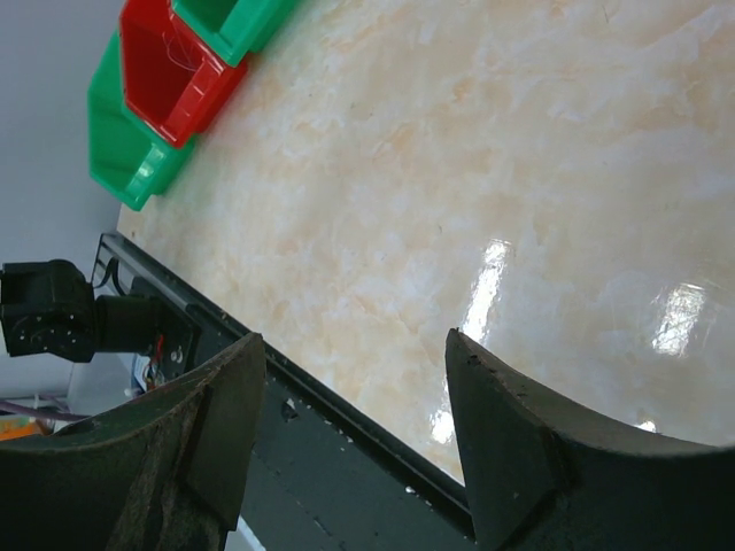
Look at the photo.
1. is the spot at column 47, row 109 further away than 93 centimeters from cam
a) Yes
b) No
b) No
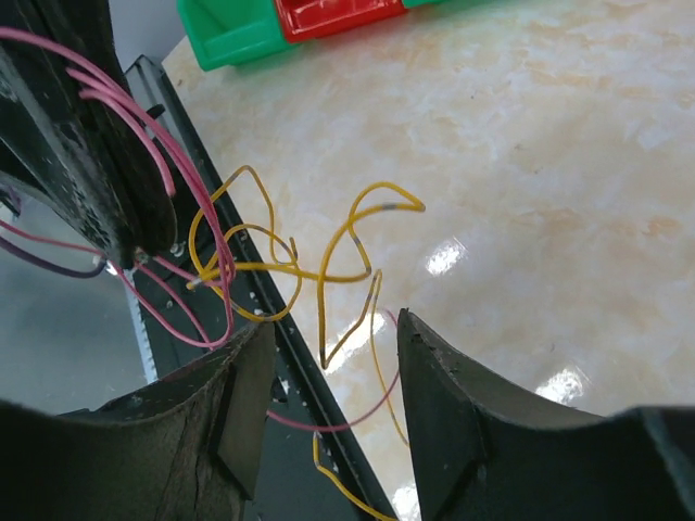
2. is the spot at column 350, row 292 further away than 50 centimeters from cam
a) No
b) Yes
a) No
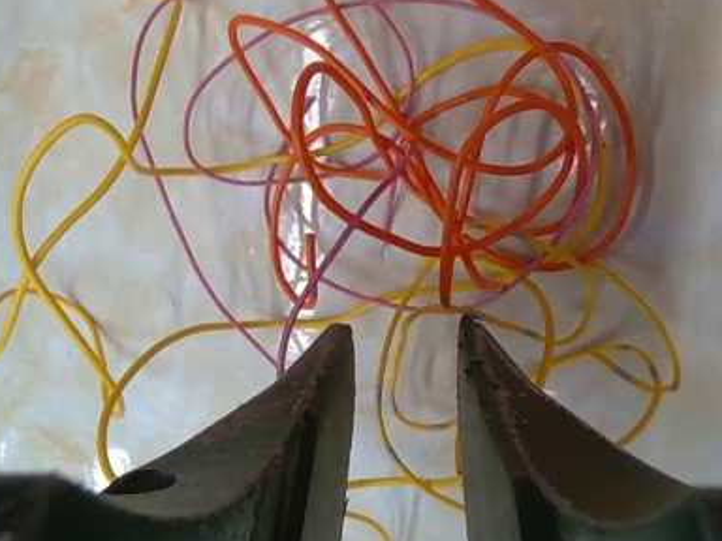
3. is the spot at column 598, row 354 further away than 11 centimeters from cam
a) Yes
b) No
a) Yes
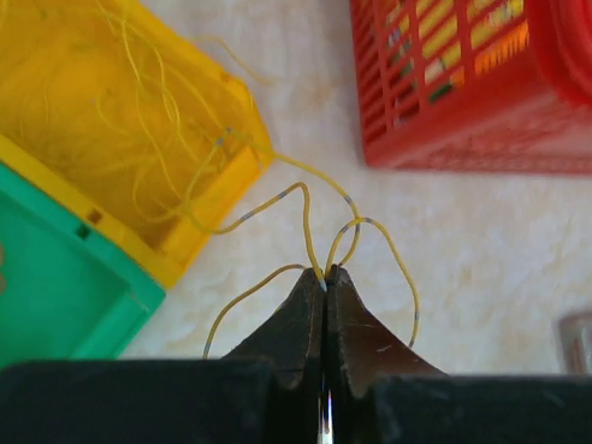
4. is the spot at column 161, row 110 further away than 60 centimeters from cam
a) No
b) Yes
a) No
